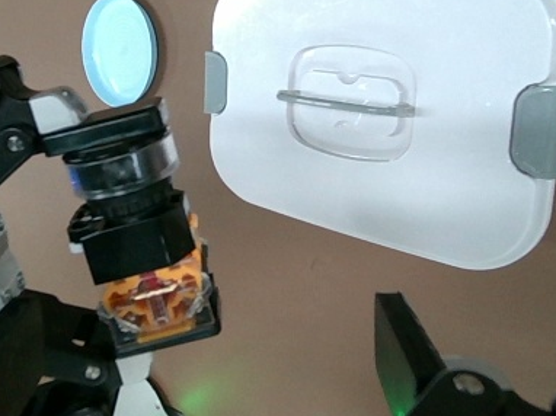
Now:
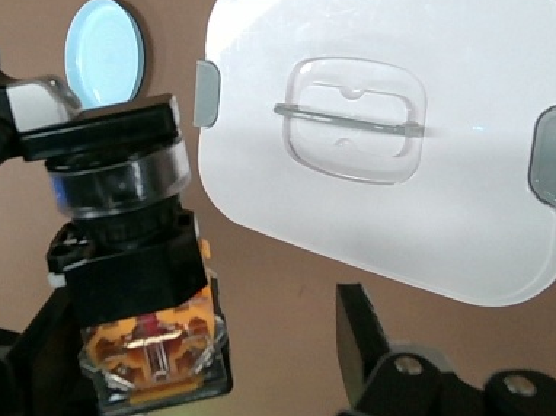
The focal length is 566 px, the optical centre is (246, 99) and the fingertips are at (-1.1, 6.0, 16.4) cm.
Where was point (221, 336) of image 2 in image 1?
[208, 289]
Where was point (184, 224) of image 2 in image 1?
[175, 201]
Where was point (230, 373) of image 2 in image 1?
[218, 318]
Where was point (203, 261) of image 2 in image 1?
[191, 230]
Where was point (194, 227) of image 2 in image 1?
[183, 203]
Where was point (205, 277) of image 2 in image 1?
[194, 242]
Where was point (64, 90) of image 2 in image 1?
[75, 98]
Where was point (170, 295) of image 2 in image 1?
[165, 257]
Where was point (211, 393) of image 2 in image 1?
[203, 334]
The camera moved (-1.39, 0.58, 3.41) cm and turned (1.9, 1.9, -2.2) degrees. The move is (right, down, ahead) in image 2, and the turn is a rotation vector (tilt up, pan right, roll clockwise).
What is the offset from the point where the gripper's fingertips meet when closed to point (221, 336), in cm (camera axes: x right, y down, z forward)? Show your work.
Match in image 1: (208, 289)
Lens distortion: small
Corrected for the turn = (208, 289) rotated by (-1.9, -1.9, 2.2) degrees = (181, 309)
Disparity in x = 181 − 221 = -40 px
Pixels from centre = 181 − 246 = -65 px
Depth = (focal length × move right − pixels from centre × move ahead) ÷ disparity = (566 × (-1.39) − (-65) × 3.41) ÷ (-40) = (-786.74 − (-221.65)) ÷ (-40) = -565.09 ÷ (-40) = 14.1 cm
Right of the camera = (x − centre x) × depth ÷ focal length = (221 − 246) × 14.1 ÷ 566 = -0.6 cm
Down from the camera = (y − centre y) × depth ÷ focal length = (336 − 99) × 14.1 ÷ 566 = 5.9 cm
Offset = (right, down, depth) − fingertips = (-0.6, 5.9, 14.1) − (-1.1, 6.0, 16.4) = (0.5, -0.1, -2.3) cm
Between the fingers? yes
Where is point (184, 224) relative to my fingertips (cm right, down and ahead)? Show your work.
Match in image 1: (175, 201)
Lens distortion: small
Corrected for the turn = (175, 201) rotated by (-1.9, -1.9, 2.2) degrees = (151, 218)
Disparity in x = 151 − 184 = -33 px
Pixels from centre = 151 − 246 = -95 px
Depth = (focal length × move right − pixels from centre × move ahead) ÷ disparity = (566 × (-1.39) − (-95) × 3.41) ÷ (-33) = (-786.74 − (-323.95)) ÷ (-33) = -462.79 ÷ (-33) = 14.0 cm
Right of the camera = (x − centre x) × depth ÷ focal length = (184 − 246) × 14.0 ÷ 566 = -1.5 cm
Down from the camera = (y − centre y) × depth ÷ focal length = (224 − 99) × 14.0 ÷ 566 = 3.1 cm
Offset = (right, down, depth) − fingertips = (-1.5, 3.1, 14.0) − (-1.1, 6.0, 16.4) = (-0.4, -2.9, -2.4) cm
Between the fingers? no
